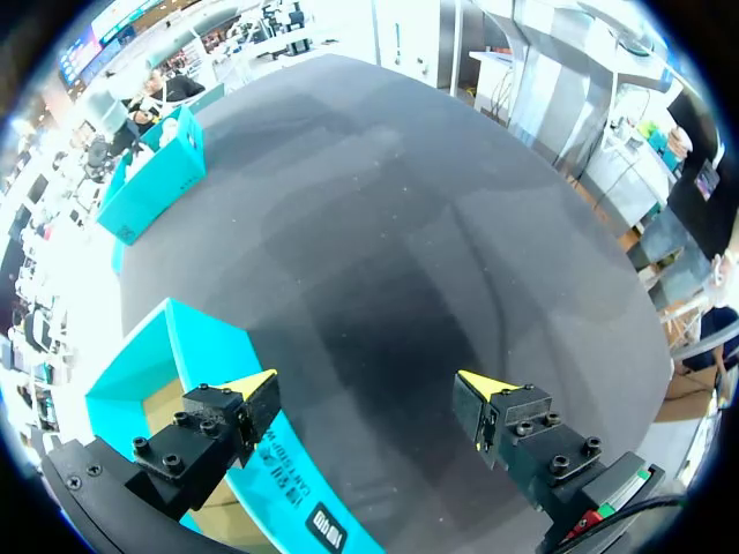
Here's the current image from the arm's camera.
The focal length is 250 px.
How far does the point at (394, 223) lie from the point of view of this shot (centimeters)? Tell me briefly.
The point at (394, 223) sits 33.8 cm from the camera.
How far does the point at (448, 209) lie from the point of view of this shot (centimeters)? Tell me briefly.
The point at (448, 209) sits 33.9 cm from the camera.
How far does the point at (200, 263) lie from the point of view of this shot (centimeters)? Tell me briefly.
The point at (200, 263) sits 35.0 cm from the camera.
How far does the point at (535, 191) lie from the point of view of this shot (centimeters)? Tell me briefly.
The point at (535, 191) sits 34.3 cm from the camera.
How far does the point at (293, 366) lie from the point of view of this shot (centimeters)? Tell me briefly.
The point at (293, 366) sits 27.6 cm from the camera.
How far does the point at (383, 269) lie from the point of view of this shot (centimeters)? Tell me briefly.
The point at (383, 269) sits 31.3 cm from the camera.
How far does the camera sit from the point at (285, 92) (centimeters)? Tell me briefly.
The distance from the camera to the point at (285, 92) is 57.5 cm.
